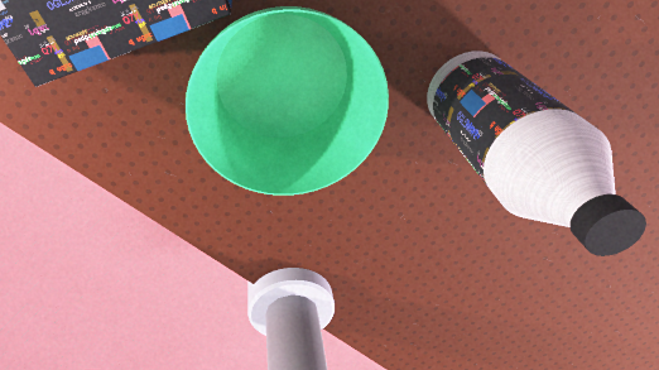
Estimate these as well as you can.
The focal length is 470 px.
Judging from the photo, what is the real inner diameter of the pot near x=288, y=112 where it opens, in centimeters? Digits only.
13.5

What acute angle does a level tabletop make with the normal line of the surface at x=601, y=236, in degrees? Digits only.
90

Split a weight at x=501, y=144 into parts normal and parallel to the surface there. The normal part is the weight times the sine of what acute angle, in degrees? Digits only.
0

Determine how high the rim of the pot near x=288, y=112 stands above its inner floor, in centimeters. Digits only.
5.9

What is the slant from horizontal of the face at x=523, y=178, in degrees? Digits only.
59

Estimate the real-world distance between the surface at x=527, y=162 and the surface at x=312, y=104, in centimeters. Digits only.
16.9

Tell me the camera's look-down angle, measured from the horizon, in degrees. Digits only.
54

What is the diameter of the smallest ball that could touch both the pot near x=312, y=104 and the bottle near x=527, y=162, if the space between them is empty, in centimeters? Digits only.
5.2

